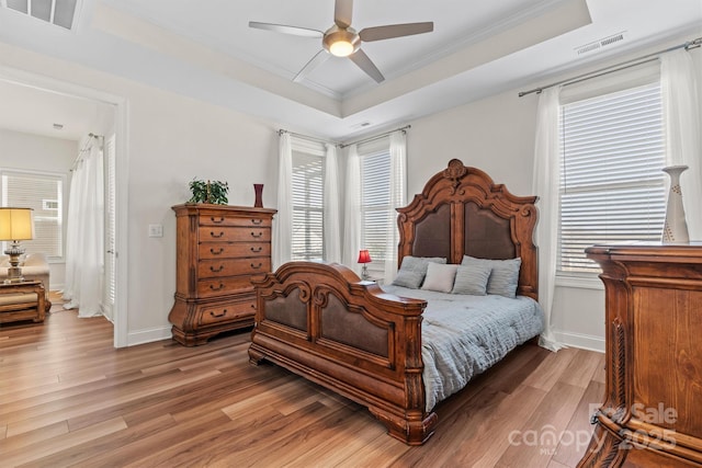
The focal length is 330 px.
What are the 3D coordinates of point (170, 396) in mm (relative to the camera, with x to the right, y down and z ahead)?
(-1266, 1139, 2320)

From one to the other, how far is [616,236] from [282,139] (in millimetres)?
3984

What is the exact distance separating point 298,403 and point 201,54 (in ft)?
10.6

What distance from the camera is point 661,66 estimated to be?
275cm

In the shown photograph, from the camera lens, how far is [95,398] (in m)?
2.29

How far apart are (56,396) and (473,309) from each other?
10.2ft

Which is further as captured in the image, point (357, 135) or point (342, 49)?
point (357, 135)

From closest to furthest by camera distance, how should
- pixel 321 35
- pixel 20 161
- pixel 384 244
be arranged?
1. pixel 321 35
2. pixel 384 244
3. pixel 20 161

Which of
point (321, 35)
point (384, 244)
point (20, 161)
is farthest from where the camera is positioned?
point (20, 161)

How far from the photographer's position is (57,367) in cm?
282

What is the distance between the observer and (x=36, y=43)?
276 centimetres

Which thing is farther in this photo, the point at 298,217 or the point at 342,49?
the point at 298,217

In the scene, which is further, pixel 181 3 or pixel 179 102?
pixel 179 102

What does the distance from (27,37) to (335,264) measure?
3.12m

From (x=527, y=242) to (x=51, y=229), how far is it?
26.4 ft

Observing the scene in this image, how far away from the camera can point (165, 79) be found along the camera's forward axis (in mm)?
3416

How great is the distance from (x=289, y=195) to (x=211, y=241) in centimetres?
143

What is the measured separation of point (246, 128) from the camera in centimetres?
438

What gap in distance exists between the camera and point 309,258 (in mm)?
5203

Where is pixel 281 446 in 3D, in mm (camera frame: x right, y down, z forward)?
(-373, 1140, 1771)

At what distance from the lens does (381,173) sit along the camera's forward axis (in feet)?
16.4

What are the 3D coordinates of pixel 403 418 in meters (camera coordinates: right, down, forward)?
(0.28, 1.00, 1.79)

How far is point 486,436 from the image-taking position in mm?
1843
